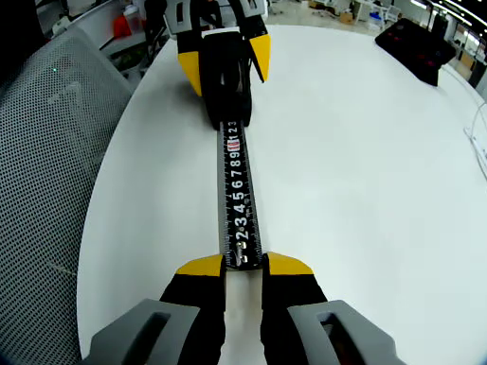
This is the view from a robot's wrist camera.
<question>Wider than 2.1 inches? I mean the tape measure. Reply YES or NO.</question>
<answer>NO</answer>
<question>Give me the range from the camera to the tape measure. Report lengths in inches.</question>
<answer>Roughly 4.7 inches</answer>
